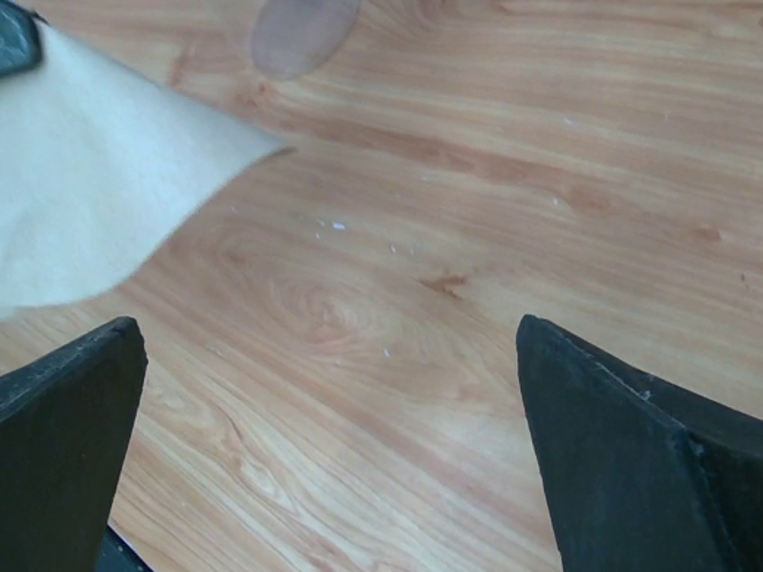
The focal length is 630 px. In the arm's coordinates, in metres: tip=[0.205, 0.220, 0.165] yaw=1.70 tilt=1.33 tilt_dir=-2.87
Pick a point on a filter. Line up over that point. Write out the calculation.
Filter: pixel (31, 196)
Spot straight below the gripper: (499, 425)
Error right in the image ≈ -0.069 m
Error up in the image ≈ 0.041 m
Image right, in the arm's axes = (cos(yaw), sin(yaw)) = (cos(1.70), sin(1.70)) = (-0.129, 0.992)
Image up, in the arm's axes = (-sin(yaw), cos(yaw)) = (-0.992, -0.129)
Move = error right × image right + error up × image up = -0.069 × (-0.129, 0.992) + 0.041 × (-0.992, -0.129) = (-0.032, -0.074) m
New position = tip + move = (0.205, 0.220) + (-0.032, -0.074) = (0.173, 0.146) m
Length of the move = √((-0.032)² + (-0.074)²) = 0.081 m
Lined up to begin with (within 0.02 m)? 0.081 ≥ 0.02, so no
